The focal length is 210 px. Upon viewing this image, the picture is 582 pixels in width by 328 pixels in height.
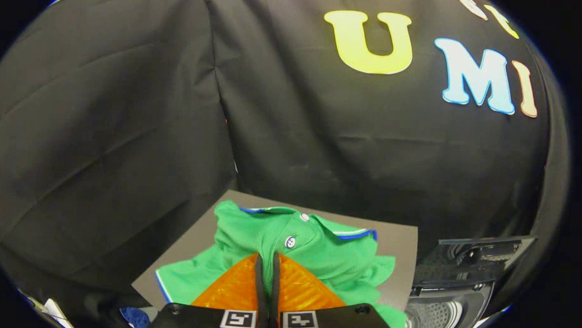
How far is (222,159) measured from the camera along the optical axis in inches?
34.03

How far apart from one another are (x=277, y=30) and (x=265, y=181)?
77.4 cm

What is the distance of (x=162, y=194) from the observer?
0.695 meters

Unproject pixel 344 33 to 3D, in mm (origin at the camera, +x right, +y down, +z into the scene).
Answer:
(208, -551, 591)

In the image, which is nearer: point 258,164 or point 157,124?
point 157,124

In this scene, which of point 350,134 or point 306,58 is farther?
point 350,134

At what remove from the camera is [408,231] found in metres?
0.286

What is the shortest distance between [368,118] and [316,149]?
0.863 ft

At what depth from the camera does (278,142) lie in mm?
876

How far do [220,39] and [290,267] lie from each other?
2.969 ft

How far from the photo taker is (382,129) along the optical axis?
0.727 metres

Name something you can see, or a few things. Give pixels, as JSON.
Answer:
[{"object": "soft green shirt", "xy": [300, 248]}]

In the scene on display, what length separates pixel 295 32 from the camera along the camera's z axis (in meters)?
0.621

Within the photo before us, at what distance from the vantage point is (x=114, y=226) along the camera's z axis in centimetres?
53.6

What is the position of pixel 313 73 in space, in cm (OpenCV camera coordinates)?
(8.9, -38.7, 69.9)

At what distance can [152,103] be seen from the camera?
58.3 cm

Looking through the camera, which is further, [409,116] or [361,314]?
[409,116]

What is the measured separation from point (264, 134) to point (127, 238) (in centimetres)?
78.1
